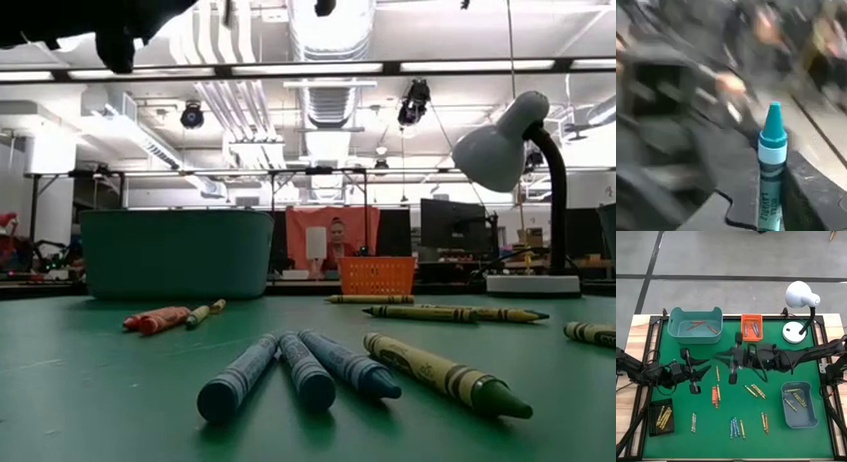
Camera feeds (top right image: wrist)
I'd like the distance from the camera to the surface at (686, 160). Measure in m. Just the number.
0.201
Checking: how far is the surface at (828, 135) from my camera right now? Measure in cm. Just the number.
352.7
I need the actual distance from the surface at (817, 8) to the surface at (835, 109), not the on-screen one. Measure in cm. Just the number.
142.0
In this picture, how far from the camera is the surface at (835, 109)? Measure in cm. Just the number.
451.8
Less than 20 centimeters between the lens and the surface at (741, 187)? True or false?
true
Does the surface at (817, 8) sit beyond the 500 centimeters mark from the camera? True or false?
false
